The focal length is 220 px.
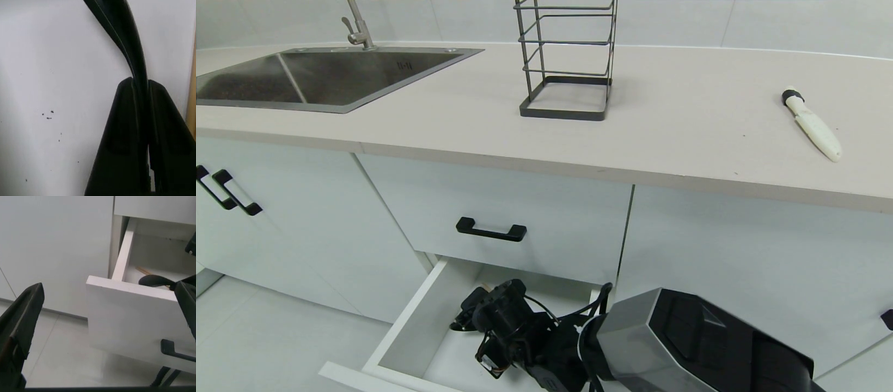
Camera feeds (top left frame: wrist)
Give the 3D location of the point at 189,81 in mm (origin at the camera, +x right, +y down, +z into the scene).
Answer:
(82, -15, 190)

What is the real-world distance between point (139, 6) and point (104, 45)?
5.1 cm

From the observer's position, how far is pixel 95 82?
185 mm

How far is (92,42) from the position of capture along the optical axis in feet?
0.616

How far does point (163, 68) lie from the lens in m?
0.191

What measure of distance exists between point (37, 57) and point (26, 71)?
0.015 meters

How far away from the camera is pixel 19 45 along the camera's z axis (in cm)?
19.6

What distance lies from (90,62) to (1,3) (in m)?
0.092

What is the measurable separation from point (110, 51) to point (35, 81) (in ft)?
0.219

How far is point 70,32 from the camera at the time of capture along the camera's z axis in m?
0.190

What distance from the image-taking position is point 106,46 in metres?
0.186

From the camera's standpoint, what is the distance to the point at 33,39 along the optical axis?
7.68 inches

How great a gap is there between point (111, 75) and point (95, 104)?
0.090 ft

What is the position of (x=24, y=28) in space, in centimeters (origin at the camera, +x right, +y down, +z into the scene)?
(-6.2, -5.9, 19.6)

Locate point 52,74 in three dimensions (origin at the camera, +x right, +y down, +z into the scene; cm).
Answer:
(-3.8, -2.0, 19.0)

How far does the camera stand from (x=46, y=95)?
0.617 feet

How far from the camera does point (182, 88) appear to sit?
18.9cm
